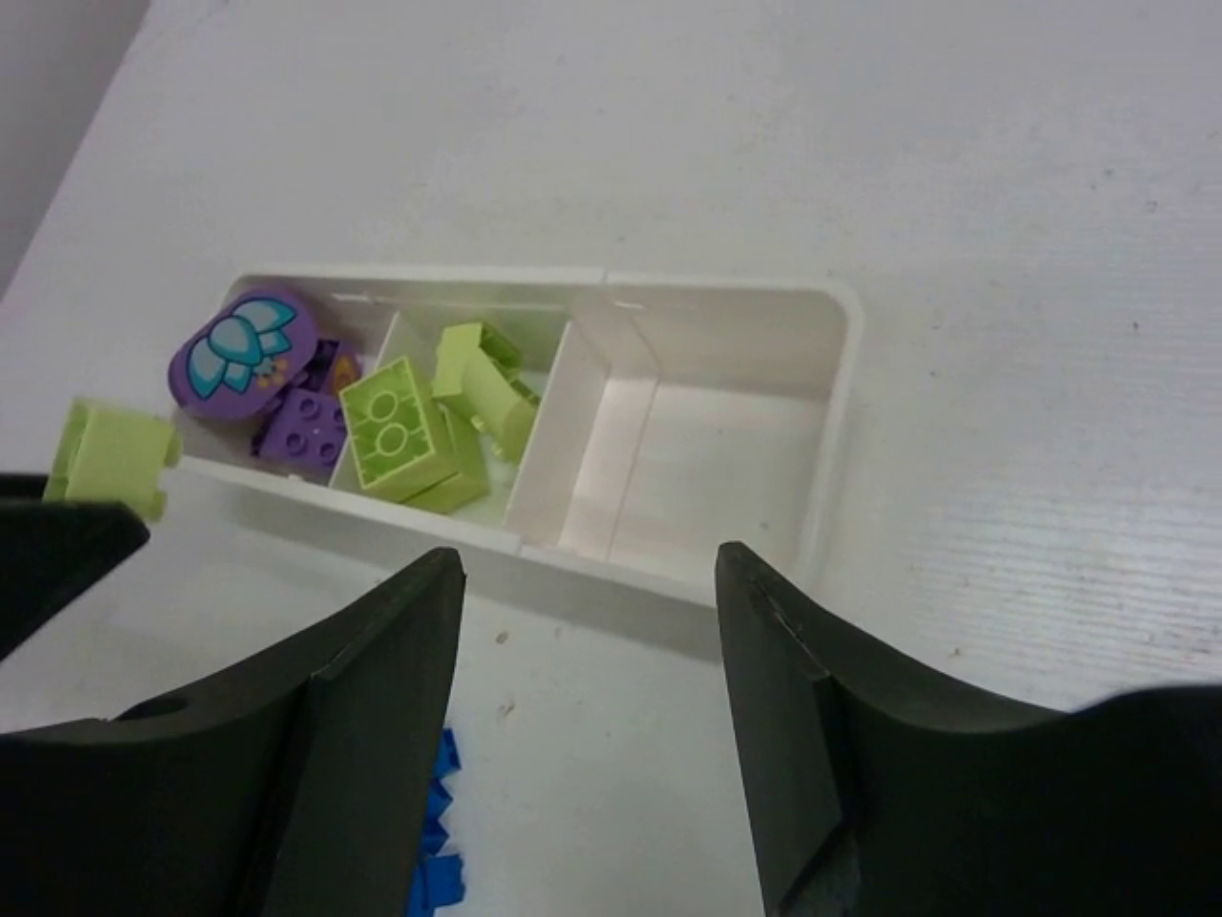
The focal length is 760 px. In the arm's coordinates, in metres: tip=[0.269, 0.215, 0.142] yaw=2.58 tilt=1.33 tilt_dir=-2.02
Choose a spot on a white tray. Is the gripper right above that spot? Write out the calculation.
White tray: at (684, 438)
Spot straight below the gripper: (755, 658)
Gap right in the picture ≈ -0.018 m
Gap up in the picture ≈ 0.082 m
Picture right, in the arm's axes = (cos(yaw), sin(yaw)) = (cos(2.58), sin(2.58)) = (-0.846, 0.533)
Picture up, in the arm's axes = (-sin(yaw), cos(yaw)) = (-0.533, -0.846)
Move = gap right * picture right + gap up * picture up = -0.018 * (-0.846, 0.533) + 0.082 * (-0.533, -0.846) = (-0.028, -0.079) m
Target = tip + move = (0.269, 0.215) + (-0.028, -0.079) = (0.241, 0.136) m
Distance to move = sqrt((-0.028)^2 + (-0.079)^2) = 0.084 m
Lined up (within 0.02 m)? 0.084 >= 0.02, so no
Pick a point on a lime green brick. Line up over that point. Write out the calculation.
Lime green brick: at (111, 453)
Spot straight below the gripper: (755, 658)
Gap right in the picture ≈ -0.123 m
Gap up in the picture ≈ 0.037 m
Picture right, in the arm's axes = (cos(yaw), sin(yaw)) = (cos(2.58), sin(2.58)) = (-0.846, 0.533)
Picture up, in the arm's axes = (-sin(yaw), cos(yaw)) = (-0.533, -0.846)
Move = gap right * picture right + gap up * picture up = -0.123 * (-0.846, 0.533) + 0.037 * (-0.533, -0.846) = (0.084, -0.097) m
Target = tip + move = (0.269, 0.215) + (0.084, -0.097) = (0.353, 0.118) m
Distance to move = sqrt(0.084^2 + (-0.097)^2) = 0.128 m
Lined up to begin with (within 0.02 m)? 0.128 >= 0.02, so no
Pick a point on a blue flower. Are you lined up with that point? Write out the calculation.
Blue flower: at (239, 348)
Spot straight below the gripper: (755, 658)
Gap right in the picture ≈ -0.185 m
Gap up in the picture ≈ 0.129 m
Picture right, in the arm's axes = (cos(yaw), sin(yaw)) = (cos(2.58), sin(2.58)) = (-0.846, 0.533)
Picture up, in the arm's axes = (-sin(yaw), cos(yaw)) = (-0.533, -0.846)
Move = gap right * picture right + gap up * picture up = -0.185 * (-0.846, 0.533) + 0.129 * (-0.533, -0.846) = (0.088, -0.208) m
Target = tip + move = (0.269, 0.215) + (0.088, -0.208) = (0.357, 0.007) m
Distance to move = sqrt(0.088^2 + (-0.208)^2) = 0.226 m
Lined up (within 0.02 m)? 0.226 >= 0.02, so no
